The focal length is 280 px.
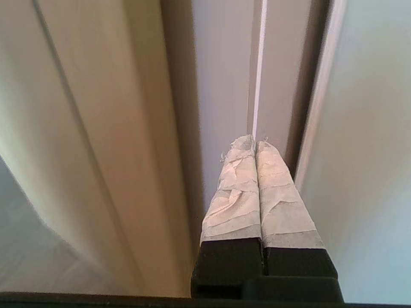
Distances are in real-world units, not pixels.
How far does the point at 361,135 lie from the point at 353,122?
0.020m

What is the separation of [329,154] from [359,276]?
25.1 cm

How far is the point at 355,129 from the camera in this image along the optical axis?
33.8 cm

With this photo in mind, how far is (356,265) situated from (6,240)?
128.3 cm

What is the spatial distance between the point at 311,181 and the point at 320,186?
0.017 meters

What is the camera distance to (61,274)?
1033 millimetres

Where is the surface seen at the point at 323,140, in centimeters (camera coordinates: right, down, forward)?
(16.4, -1.8, 37.7)

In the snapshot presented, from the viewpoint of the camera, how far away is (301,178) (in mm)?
432

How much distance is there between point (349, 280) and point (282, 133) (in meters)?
0.317

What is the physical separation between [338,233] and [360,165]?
0.146m

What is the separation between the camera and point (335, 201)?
16.36 inches

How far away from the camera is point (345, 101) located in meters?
0.329

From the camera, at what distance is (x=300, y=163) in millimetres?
422

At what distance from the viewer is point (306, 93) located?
36.4 centimetres

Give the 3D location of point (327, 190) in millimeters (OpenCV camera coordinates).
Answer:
(189, 57, 417)

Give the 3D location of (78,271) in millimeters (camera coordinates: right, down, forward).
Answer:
(-459, 426, 1039)

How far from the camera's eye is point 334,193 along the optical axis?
410mm

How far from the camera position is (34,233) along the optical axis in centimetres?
119.9
